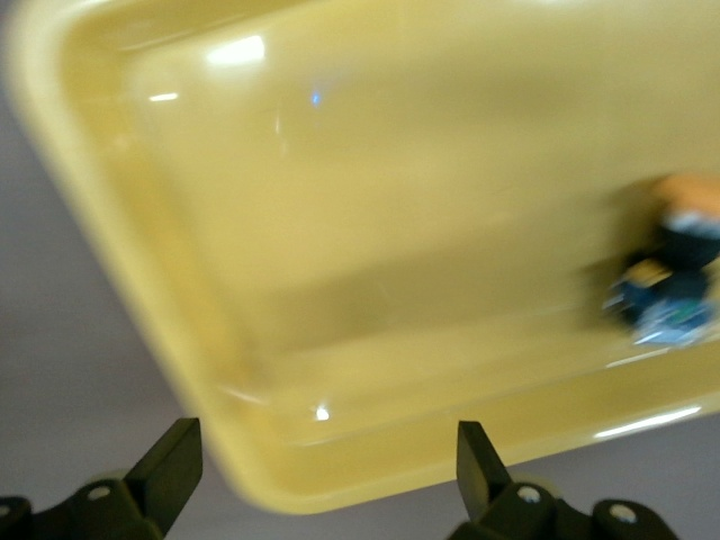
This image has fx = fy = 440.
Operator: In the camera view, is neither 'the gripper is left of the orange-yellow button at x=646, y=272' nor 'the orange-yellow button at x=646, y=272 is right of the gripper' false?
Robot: Yes.
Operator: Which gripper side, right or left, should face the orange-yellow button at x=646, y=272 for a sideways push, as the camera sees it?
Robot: Right.
